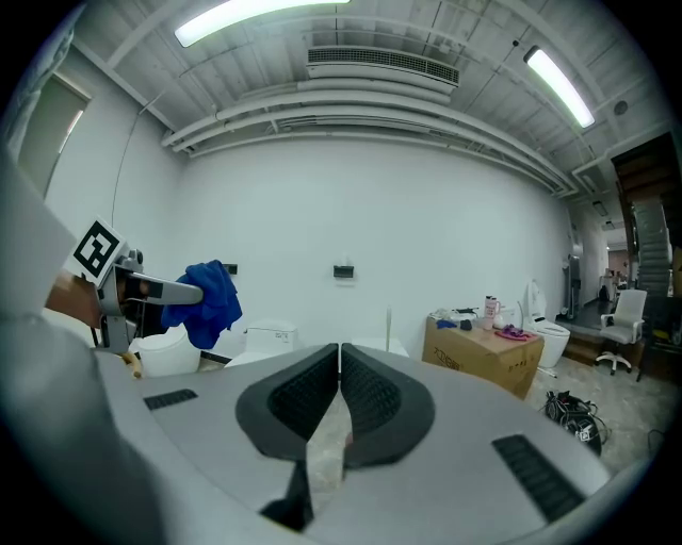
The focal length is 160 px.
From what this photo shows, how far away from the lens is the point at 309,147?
1415mm

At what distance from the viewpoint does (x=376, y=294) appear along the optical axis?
1.360 m

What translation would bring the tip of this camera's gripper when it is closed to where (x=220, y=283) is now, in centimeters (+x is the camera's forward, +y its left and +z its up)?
(10.3, 17.9, 3.5)

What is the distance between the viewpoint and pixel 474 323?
1.094 metres

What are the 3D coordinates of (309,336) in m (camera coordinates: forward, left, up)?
(1.359, 0.293, -0.578)

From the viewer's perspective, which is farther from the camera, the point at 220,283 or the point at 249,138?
the point at 249,138

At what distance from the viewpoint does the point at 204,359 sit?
1395mm

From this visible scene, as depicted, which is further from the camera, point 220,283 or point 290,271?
point 290,271

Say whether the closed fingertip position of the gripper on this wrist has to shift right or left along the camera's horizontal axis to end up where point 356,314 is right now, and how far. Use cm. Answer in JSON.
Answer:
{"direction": "right", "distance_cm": 12.7}

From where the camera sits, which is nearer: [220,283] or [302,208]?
[220,283]

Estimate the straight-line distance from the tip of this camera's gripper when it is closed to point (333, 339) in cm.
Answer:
136.1

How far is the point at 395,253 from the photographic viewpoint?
136.5cm

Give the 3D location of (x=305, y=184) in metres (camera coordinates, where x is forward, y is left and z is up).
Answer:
(1.401, 0.353, 0.833)

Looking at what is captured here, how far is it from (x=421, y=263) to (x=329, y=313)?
36.51 inches

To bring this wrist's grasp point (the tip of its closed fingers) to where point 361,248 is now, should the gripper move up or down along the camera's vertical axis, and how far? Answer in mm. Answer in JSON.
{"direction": "up", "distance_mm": 256}

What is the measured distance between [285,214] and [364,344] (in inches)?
51.93

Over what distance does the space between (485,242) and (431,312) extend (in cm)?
97.3

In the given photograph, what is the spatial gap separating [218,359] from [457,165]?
3446 mm

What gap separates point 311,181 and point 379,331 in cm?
152.3

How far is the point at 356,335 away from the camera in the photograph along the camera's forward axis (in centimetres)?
135.1

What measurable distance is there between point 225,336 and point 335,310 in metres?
1.214

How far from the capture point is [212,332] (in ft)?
0.686

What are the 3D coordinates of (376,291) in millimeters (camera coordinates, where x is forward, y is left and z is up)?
(1360, -294, -165)

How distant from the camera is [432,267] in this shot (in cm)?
135.6

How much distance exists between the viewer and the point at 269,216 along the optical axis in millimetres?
1400
